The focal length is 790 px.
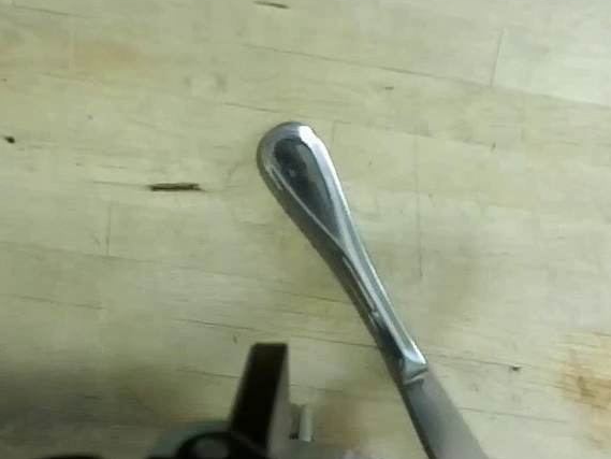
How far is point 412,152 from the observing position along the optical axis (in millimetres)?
320

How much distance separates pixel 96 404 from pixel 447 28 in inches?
8.58

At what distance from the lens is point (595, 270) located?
12.94 inches

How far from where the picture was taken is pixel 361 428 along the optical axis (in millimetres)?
349

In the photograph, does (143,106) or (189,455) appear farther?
(143,106)

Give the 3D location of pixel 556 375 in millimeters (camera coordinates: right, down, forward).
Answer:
(111, 65, 340)

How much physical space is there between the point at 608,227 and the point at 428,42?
0.351 ft

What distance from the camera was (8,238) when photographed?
1.095ft

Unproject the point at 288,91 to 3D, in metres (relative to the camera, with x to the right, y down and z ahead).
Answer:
(-0.006, -0.054, 0.316)

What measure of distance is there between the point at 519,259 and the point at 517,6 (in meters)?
0.101

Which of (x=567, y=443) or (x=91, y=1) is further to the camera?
(x=567, y=443)

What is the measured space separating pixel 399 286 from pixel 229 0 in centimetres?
13.3

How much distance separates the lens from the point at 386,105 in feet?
1.039

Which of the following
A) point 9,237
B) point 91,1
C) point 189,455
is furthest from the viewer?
point 9,237

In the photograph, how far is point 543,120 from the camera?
1.036ft

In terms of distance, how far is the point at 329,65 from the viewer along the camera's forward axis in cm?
31.4

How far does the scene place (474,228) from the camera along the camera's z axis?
32.6 centimetres

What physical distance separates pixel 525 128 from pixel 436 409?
12.6 cm

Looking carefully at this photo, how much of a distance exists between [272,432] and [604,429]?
0.265 meters

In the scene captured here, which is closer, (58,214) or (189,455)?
(189,455)

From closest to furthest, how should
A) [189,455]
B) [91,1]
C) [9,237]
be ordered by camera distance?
[189,455] < [91,1] < [9,237]

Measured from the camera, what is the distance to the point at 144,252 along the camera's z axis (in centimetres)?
33.3

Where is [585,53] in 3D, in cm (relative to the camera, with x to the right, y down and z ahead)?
(11.0, -6.9, 31.0)
